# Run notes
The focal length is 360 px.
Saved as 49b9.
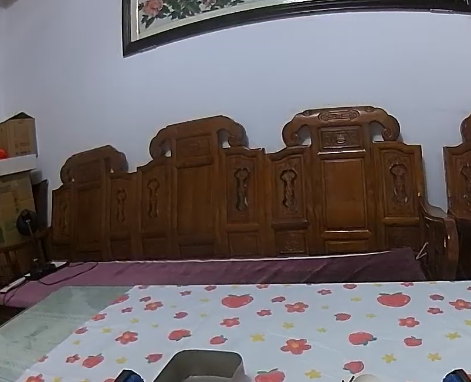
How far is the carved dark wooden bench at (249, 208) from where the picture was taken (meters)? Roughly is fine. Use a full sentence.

In this image, the depth of the carved dark wooden bench at (249, 208) is roughly 1.7 metres.

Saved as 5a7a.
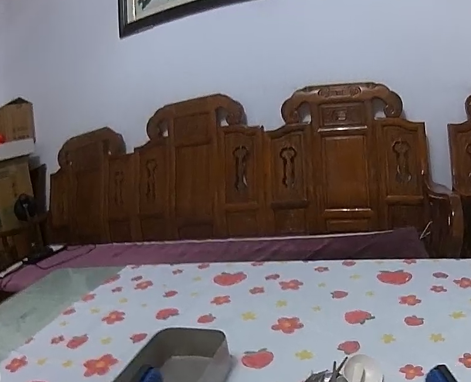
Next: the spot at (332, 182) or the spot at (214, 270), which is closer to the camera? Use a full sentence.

Measured from the camera, the closer of the spot at (332, 182) and the spot at (214, 270) is the spot at (214, 270).

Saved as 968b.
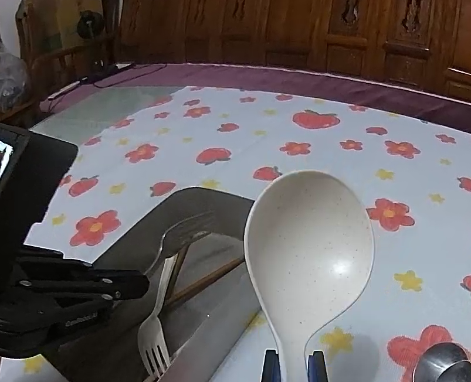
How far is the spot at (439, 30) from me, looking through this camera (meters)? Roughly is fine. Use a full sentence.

The camera depth at the spot at (439, 30) is 1.0 metres.

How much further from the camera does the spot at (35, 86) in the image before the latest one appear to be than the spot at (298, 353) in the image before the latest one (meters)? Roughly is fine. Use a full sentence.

The camera's distance to the spot at (35, 86) in the image before the latest one is greater than its distance to the spot at (298, 353) in the image before the latest one by 1.7 metres.

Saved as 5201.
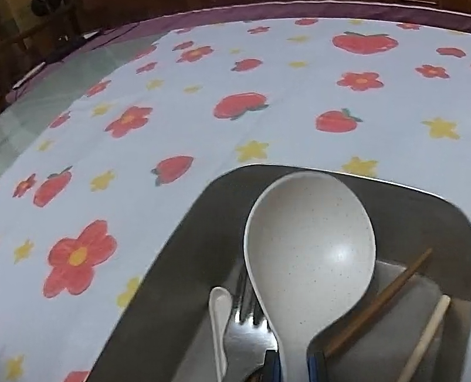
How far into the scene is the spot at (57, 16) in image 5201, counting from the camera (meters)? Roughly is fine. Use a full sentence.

The spot at (57, 16) in image 5201 appears at a camera distance of 1.5 metres.

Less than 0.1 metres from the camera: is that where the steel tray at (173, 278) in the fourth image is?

No.

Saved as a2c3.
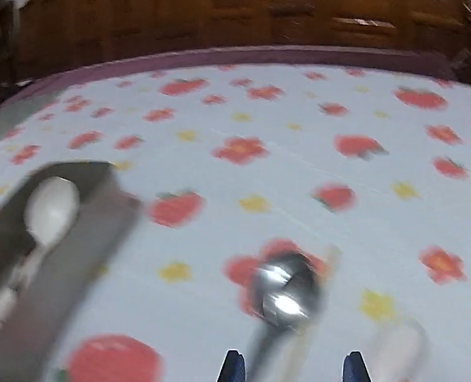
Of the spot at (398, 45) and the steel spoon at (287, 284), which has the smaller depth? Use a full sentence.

In this photo, of the spot at (398, 45) and the steel spoon at (287, 284), the one closer to the camera is the steel spoon at (287, 284).

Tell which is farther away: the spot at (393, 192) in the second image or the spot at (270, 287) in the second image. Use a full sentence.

From the camera's viewpoint, the farther of the spot at (393, 192) in the second image and the spot at (270, 287) in the second image is the spot at (393, 192) in the second image.

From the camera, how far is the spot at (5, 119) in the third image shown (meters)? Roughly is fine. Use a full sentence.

Measured from the camera, the spot at (5, 119) in the third image shown is 1.6 metres away.

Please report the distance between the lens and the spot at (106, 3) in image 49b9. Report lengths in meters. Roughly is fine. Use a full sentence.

Along the camera's viewing axis, the spot at (106, 3) in image 49b9 is 2.0 metres out.

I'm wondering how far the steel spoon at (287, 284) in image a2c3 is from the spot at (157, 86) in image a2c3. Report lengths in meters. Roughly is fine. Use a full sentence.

From the spot at (157, 86) in image a2c3 to the steel spoon at (287, 284) in image a2c3 it is 0.5 metres.

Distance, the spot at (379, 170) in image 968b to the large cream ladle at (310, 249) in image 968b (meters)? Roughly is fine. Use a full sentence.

A string stretched from the spot at (379, 170) in image 968b to the large cream ladle at (310, 249) in image 968b would measure 0.4 metres.

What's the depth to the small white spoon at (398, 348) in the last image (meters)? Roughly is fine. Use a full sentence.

The small white spoon at (398, 348) in the last image sits 0.2 metres from the camera.

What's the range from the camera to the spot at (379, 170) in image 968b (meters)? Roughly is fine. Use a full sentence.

The spot at (379, 170) in image 968b appears at a camera distance of 0.5 metres.

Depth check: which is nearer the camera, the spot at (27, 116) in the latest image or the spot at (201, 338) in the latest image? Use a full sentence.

Comparing the spot at (27, 116) in the latest image and the spot at (201, 338) in the latest image, the smaller distance from the camera belongs to the spot at (201, 338) in the latest image.

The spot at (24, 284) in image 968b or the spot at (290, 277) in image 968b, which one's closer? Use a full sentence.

Weighing the spot at (290, 277) in image 968b against the spot at (24, 284) in image 968b for camera distance, the nearer is the spot at (290, 277) in image 968b.

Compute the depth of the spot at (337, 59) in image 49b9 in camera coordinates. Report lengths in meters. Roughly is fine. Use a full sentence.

The spot at (337, 59) in image 49b9 is at a depth of 1.6 metres.

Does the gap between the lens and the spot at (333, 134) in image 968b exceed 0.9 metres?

No.

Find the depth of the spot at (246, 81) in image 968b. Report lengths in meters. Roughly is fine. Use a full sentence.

The camera depth at the spot at (246, 81) in image 968b is 1.2 metres.

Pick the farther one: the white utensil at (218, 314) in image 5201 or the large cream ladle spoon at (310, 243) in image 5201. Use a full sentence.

Of the white utensil at (218, 314) in image 5201 and the large cream ladle spoon at (310, 243) in image 5201, the one with the larger depth is the white utensil.

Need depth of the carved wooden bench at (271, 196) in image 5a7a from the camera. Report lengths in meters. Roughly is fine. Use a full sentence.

Seen from the camera, the carved wooden bench at (271, 196) in image 5a7a lies at a depth of 1.6 metres.

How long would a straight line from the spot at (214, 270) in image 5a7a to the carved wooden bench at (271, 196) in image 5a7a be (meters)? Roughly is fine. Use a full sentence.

Taking depth into account, the spot at (214, 270) in image 5a7a and the carved wooden bench at (271, 196) in image 5a7a are 0.7 metres apart.

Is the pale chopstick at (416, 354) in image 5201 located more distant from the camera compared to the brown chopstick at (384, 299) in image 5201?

No.

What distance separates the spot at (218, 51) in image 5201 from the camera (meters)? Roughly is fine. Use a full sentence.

The z-distance from the camera to the spot at (218, 51) in image 5201 is 0.5 metres.

